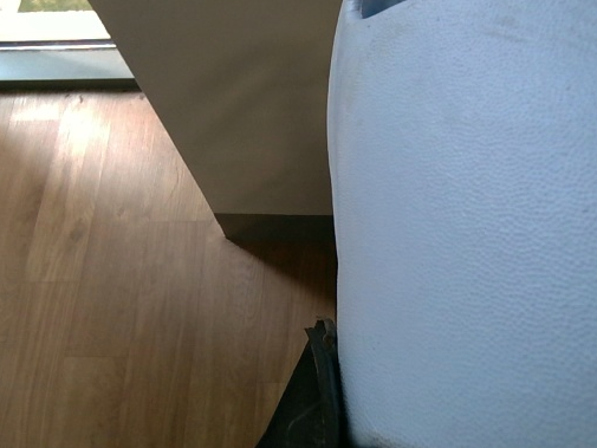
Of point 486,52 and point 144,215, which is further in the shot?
point 144,215

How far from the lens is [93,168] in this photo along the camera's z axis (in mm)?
853

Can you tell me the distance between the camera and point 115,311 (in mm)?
738

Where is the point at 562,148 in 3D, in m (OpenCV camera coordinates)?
(0.034, -0.010, 0.060)

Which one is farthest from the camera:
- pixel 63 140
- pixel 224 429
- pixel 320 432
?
pixel 63 140

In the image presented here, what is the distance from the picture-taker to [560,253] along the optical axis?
5.8 cm

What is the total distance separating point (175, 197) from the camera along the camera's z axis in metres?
0.81

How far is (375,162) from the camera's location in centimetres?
7.6

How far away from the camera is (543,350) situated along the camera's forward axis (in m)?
0.06

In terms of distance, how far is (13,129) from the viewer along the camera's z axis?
90.7 centimetres

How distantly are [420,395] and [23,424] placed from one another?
2.614 feet

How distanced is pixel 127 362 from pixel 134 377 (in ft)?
0.09

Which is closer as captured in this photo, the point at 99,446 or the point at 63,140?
the point at 99,446

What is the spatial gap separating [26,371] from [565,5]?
0.83 meters

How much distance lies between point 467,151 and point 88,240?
0.82 metres

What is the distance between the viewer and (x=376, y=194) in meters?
0.07

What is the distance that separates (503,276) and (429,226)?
12 millimetres

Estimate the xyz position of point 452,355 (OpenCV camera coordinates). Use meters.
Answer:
(0.020, 0.017, 0.062)

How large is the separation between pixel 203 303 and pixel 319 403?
2.244 ft

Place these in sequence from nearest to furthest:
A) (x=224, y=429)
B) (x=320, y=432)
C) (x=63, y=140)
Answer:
1. (x=320, y=432)
2. (x=224, y=429)
3. (x=63, y=140)

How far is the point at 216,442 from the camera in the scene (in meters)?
0.65

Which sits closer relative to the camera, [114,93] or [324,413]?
[324,413]

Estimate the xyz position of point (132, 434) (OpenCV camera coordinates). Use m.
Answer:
(-0.236, 0.300, 0.663)
